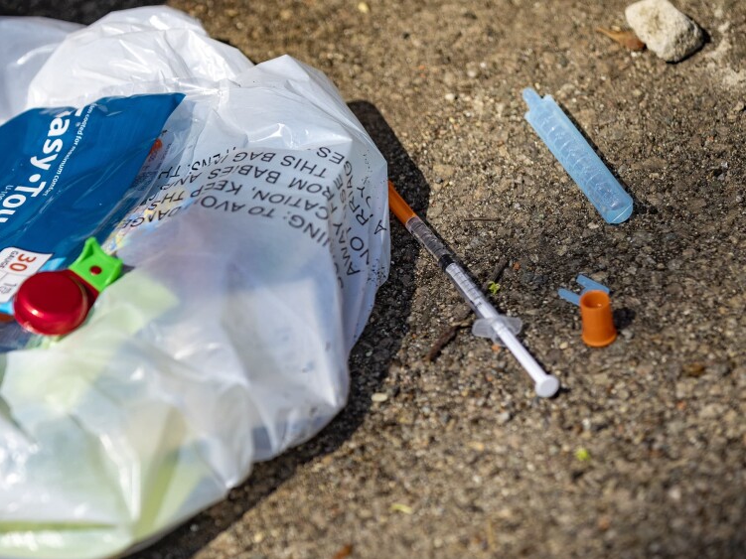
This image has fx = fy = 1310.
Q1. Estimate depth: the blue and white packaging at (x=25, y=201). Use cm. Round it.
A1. 59 centimeters

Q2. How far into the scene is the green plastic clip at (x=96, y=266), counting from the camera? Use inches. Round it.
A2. 21 inches

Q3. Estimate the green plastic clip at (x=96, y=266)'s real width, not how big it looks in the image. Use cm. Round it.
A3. 2 centimeters

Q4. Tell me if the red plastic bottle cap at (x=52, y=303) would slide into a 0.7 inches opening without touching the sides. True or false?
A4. False

